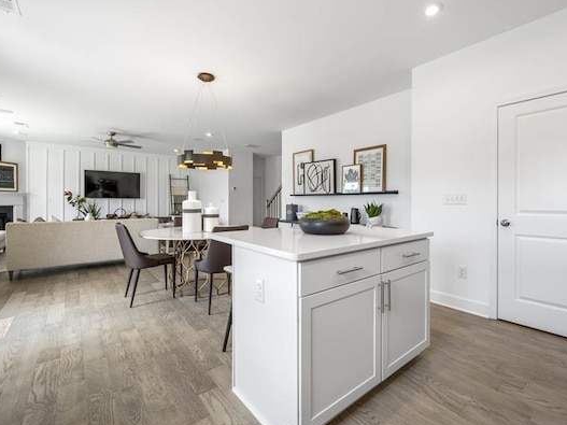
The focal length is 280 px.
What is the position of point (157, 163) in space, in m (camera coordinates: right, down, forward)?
(-3.91, -1.56, 8.85)

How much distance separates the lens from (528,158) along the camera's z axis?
2229 mm

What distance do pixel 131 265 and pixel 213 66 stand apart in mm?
2352

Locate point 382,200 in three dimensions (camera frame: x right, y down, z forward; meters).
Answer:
(1.45, -0.17, 3.94)

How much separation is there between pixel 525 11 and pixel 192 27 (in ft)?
8.80

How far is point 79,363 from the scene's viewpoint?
1.95m

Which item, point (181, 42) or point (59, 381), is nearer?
point (59, 381)

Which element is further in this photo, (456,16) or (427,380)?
(456,16)

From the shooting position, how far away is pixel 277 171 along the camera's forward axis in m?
8.97

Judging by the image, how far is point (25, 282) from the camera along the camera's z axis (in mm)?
3955

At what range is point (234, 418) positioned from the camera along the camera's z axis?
1401 mm

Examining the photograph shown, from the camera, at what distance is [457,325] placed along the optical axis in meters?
2.35

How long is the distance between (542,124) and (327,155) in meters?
2.95

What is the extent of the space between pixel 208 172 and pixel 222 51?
6.80 meters

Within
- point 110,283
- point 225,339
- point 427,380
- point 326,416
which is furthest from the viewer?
point 110,283

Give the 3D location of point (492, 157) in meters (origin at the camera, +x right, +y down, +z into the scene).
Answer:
(1.91, -0.50, 2.43)

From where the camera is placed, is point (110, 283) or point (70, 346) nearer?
point (70, 346)

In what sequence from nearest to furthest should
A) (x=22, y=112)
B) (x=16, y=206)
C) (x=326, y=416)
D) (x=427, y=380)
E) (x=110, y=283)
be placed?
(x=326, y=416), (x=427, y=380), (x=110, y=283), (x=22, y=112), (x=16, y=206)

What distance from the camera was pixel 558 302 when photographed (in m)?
2.10

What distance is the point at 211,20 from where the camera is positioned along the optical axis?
7.49 feet

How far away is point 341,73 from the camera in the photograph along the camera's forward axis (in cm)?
318

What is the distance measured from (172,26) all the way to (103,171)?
698 centimetres

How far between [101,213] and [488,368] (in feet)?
29.7
